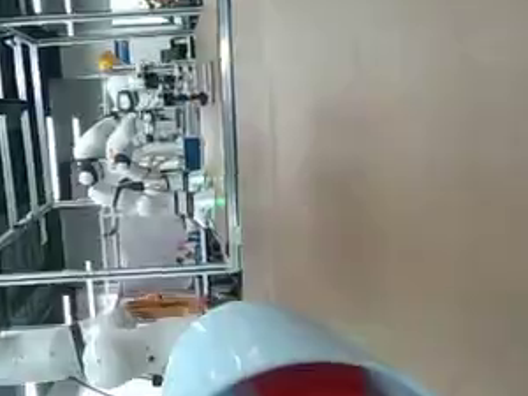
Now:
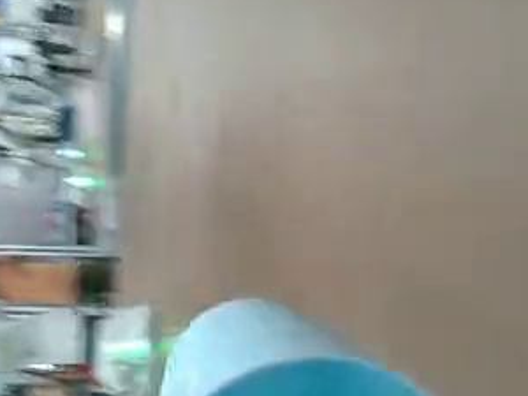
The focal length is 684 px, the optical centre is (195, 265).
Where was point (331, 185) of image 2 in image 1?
[404, 115]
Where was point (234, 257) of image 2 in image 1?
[332, 226]
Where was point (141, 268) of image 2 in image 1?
[261, 270]
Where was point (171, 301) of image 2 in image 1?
[286, 293]
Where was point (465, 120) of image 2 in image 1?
out of view
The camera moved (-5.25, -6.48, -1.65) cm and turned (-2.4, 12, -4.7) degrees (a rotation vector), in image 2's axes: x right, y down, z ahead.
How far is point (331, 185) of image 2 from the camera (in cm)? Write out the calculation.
Match in image 1: (404, 115)
Lens distortion: small
Corrected for the turn = (404, 115) rotated by (2.4, -12, 4.7) degrees = (268, 103)
Disparity in y = 103 - 185 = -82 px
Pixels from centre = 103 - 265 = -162 px
Depth = (focal length * move down - pixels from centre * move ahead) / disparity = (684 * (-6.48) - (-162) * (-1.65)) / (-82) = (-4432.32 - 267.3) / (-82) = -4699.62 / (-82) = 57.3 cm
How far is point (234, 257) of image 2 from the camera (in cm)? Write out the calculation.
Match in image 1: (332, 226)
Lens distortion: small
Corrected for the turn = (332, 226) rotated by (2.4, -12, 4.7) degrees = (191, 204)
Disparity in y = 204 - 257 = -53 px
Pixels from centre = 204 - 265 = -61 px
Depth = (focal length * move down - pixels from centre * move ahead) / disparity = (684 * (-6.48) - (-61) * (-1.65)) / (-53) = (-4432.32 - 100.65) / (-53) = -4532.97 / (-53) = 85.5 cm
